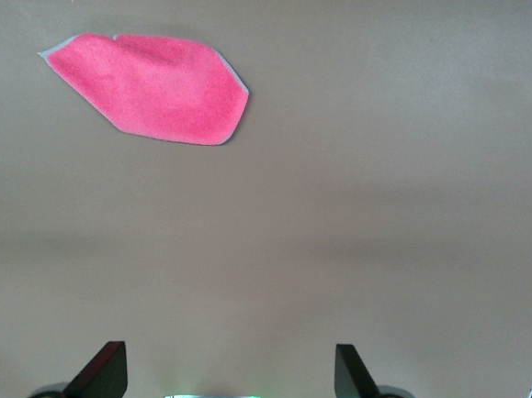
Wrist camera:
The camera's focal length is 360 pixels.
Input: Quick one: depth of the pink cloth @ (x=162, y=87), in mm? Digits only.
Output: 520
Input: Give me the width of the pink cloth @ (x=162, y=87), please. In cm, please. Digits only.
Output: 14.0
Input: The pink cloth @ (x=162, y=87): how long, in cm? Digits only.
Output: 28.1
